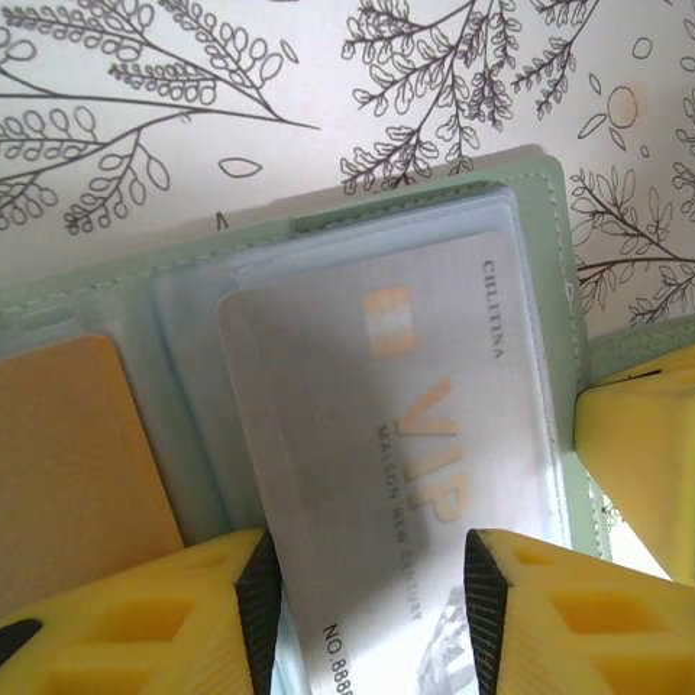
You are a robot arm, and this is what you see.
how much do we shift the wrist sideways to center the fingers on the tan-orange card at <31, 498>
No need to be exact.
2 inches to the left
